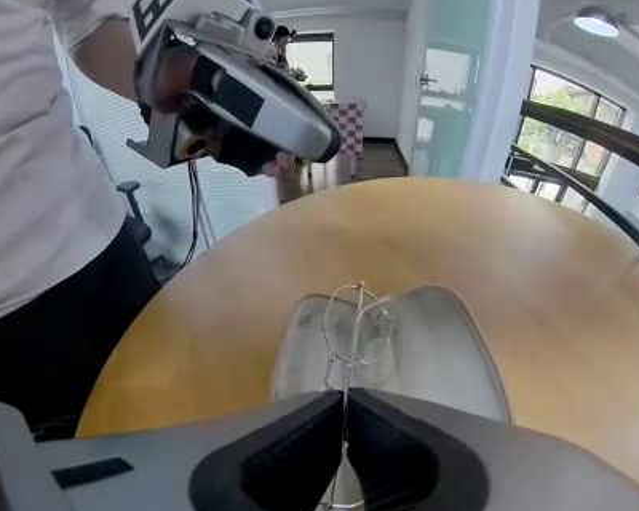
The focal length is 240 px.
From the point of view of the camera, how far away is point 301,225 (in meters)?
0.376

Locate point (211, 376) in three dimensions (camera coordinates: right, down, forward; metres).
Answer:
(-0.095, 0.102, 0.189)

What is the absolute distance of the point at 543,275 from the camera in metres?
0.243

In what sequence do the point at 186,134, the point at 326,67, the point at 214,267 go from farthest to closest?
the point at 326,67 → the point at 214,267 → the point at 186,134

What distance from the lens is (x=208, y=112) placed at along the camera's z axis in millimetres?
173

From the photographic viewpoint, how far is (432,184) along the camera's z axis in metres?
0.488

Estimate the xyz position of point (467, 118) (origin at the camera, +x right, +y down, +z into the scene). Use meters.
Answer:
(0.639, -0.624, 0.883)

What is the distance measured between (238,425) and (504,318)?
258 mm

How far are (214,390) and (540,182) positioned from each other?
17.157ft

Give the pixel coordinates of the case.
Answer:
[446,345]

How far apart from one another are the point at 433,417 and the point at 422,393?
0.357 ft

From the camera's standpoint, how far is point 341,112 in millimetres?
1895

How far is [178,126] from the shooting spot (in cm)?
16.3

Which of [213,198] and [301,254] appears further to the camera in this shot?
[213,198]

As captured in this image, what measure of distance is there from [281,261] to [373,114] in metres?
3.553

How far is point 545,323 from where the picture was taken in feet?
0.619

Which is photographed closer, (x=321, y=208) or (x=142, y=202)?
(x=321, y=208)

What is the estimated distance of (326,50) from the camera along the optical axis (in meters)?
2.772
